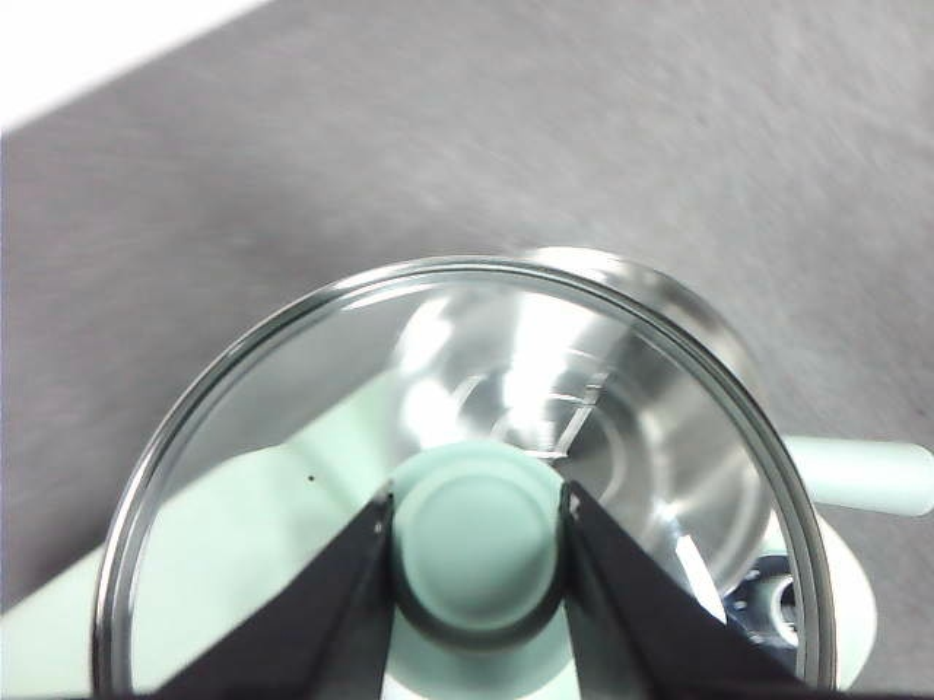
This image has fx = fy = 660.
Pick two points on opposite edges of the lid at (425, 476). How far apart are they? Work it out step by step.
Actual size ≈ 15.3 cm
Edge pixels: (133, 476), (797, 476)
Apparent size = 797 − 133 = 664 px
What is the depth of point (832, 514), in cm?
39.6
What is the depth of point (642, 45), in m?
0.521
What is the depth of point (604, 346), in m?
0.178
